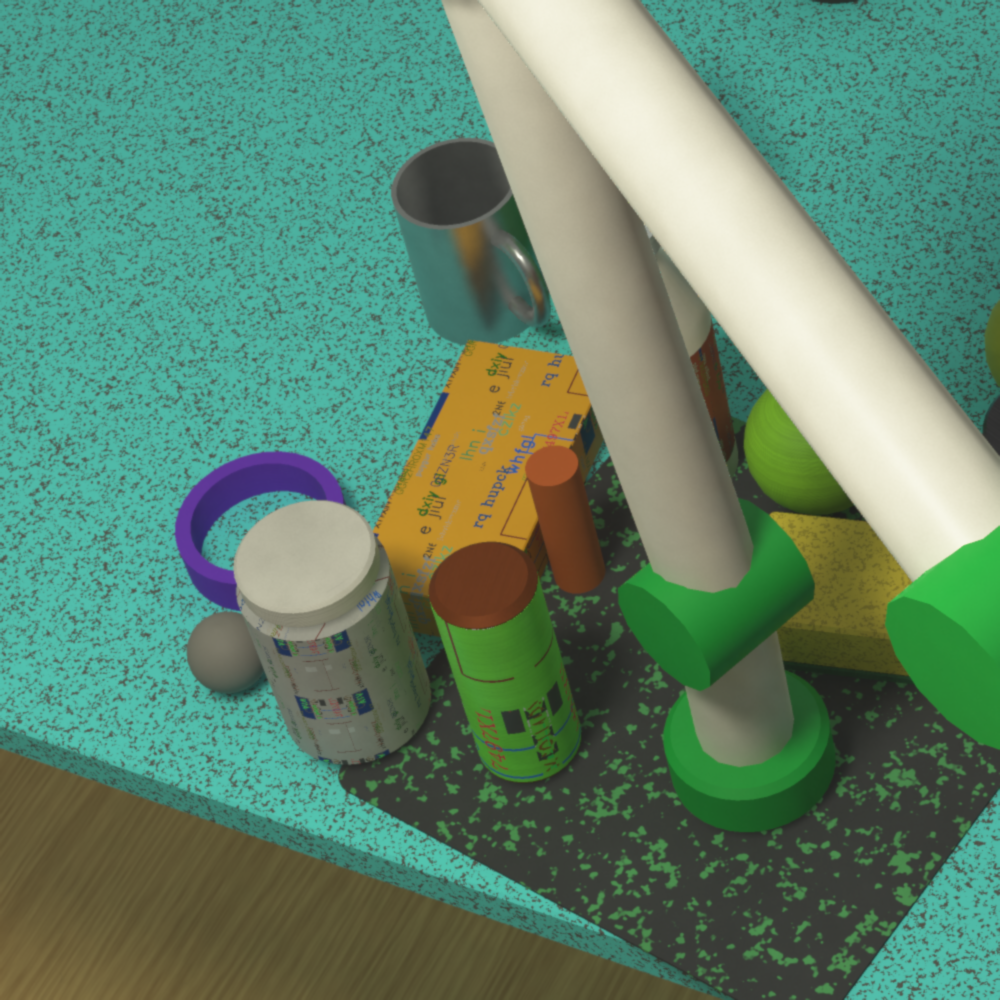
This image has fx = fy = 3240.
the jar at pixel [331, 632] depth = 1.57 m
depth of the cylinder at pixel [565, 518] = 1.65 m
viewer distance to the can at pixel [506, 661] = 1.55 m
